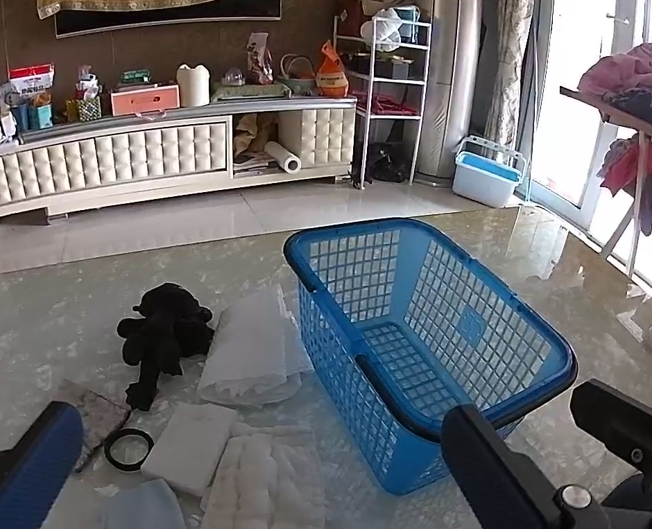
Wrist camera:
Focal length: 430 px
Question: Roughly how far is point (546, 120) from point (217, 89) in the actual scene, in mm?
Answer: 1667 mm

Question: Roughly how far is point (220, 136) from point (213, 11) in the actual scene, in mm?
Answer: 602 mm

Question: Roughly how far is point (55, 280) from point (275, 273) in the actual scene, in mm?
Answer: 322 mm

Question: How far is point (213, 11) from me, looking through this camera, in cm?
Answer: 158.6 cm

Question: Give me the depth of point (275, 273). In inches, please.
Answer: 23.3 in

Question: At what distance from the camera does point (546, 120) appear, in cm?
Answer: 196.5 cm

